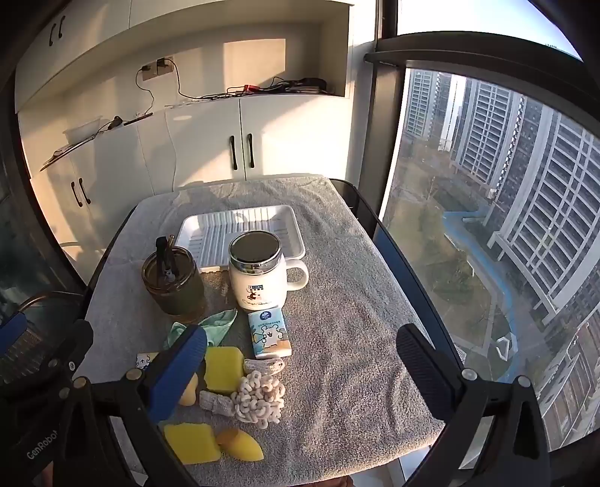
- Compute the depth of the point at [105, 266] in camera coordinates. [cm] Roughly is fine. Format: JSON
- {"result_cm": 43}
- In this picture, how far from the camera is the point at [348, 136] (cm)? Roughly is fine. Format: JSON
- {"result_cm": 76}
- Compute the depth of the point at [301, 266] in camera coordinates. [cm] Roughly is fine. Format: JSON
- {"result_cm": 35}
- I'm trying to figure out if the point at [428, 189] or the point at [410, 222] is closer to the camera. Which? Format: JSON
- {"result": "point at [428, 189]"}
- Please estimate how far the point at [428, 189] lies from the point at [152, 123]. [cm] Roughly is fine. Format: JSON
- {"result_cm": 109}
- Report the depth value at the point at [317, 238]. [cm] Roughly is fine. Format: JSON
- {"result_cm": 52}
